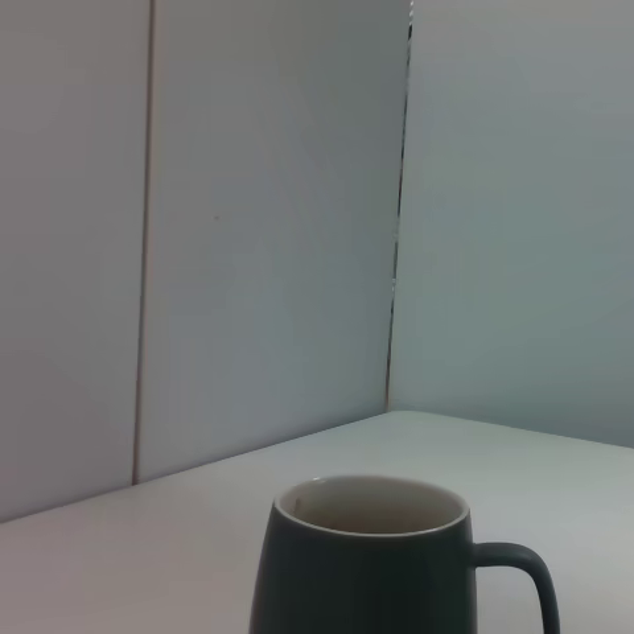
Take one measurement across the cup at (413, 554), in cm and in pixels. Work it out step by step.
Physical size ≈ 11.0 cm
Edge pixels: (260, 554), (536, 554)
Apparent size = 536 - 260 = 276 px
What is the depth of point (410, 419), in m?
0.916
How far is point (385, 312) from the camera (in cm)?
92.9
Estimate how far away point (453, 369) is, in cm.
94.0
